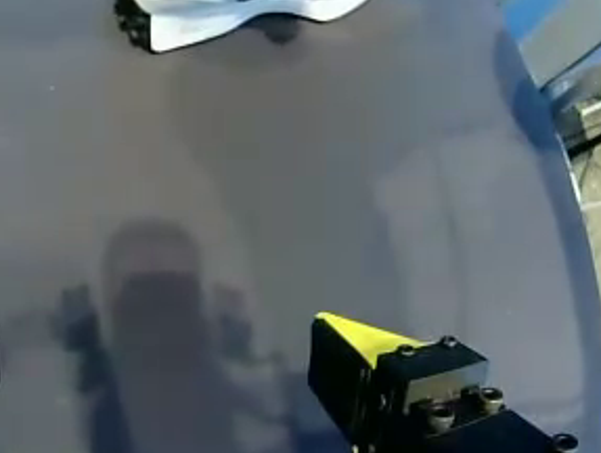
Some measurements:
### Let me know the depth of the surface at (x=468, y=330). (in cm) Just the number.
36.8

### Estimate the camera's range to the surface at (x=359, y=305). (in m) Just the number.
0.338

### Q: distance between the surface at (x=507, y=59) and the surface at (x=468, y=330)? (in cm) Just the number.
28.9

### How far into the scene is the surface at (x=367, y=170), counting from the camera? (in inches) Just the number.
14.1

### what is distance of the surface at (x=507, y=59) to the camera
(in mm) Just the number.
443

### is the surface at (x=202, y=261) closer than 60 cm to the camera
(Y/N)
Y.

